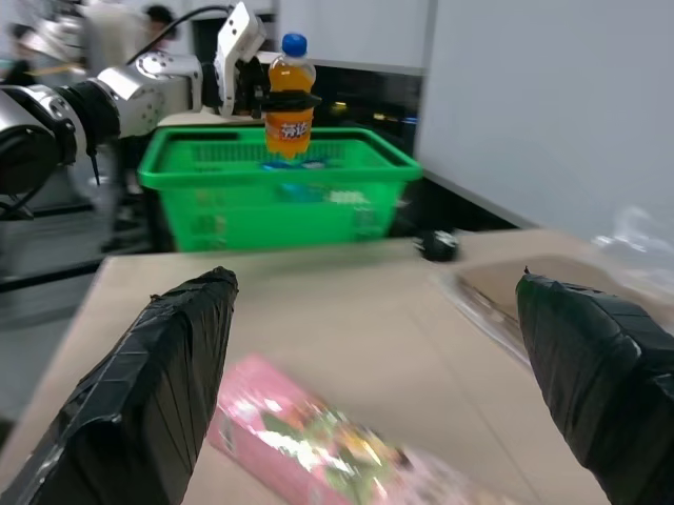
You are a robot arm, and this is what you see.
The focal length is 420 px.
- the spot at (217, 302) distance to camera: 3.5 inches
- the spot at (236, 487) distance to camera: 11.6 inches
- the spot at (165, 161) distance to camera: 24.4 inches
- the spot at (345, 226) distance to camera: 25.1 inches
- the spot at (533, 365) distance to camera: 3.6 inches
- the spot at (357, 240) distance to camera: 25.7 inches
